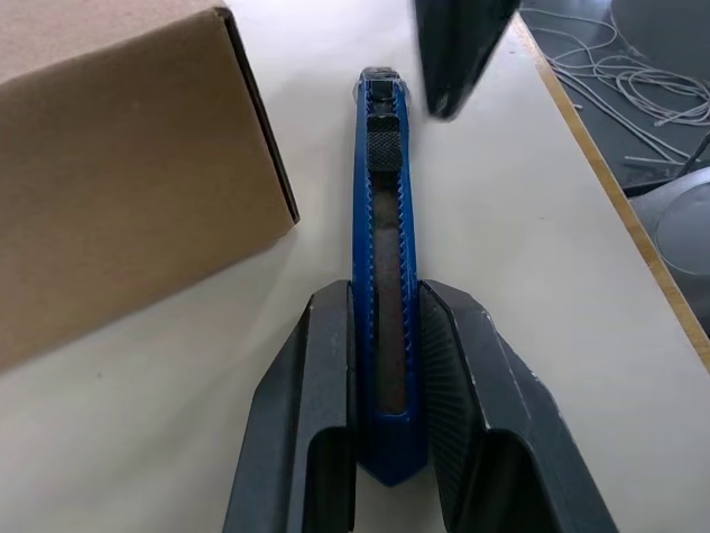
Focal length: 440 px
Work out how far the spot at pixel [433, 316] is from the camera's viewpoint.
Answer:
8.0 centimetres or so.
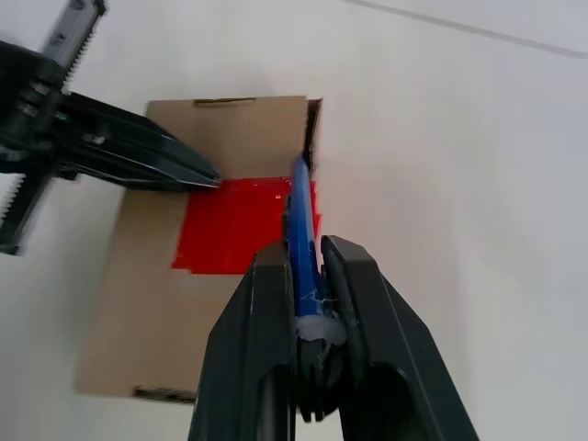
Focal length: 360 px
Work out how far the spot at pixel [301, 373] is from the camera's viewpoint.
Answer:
6.0 centimetres or so.
